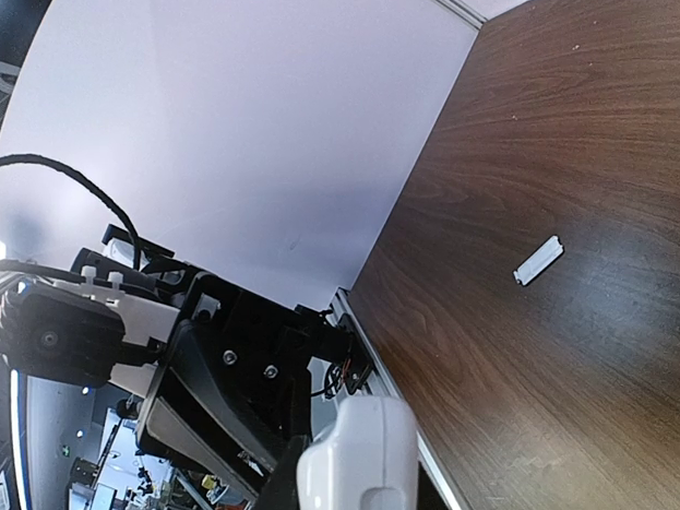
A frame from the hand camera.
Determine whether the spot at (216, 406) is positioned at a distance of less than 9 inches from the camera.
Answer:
yes
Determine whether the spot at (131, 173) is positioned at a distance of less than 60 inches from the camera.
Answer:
yes
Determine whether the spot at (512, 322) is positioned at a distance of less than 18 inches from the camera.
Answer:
yes
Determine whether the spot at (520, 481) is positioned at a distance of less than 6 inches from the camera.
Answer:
no
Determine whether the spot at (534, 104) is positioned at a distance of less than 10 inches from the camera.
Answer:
no
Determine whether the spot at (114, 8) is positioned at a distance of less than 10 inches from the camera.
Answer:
no
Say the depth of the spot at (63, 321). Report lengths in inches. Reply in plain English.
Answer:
In camera coordinates, the spot at (63, 321) has a depth of 4.5 inches.
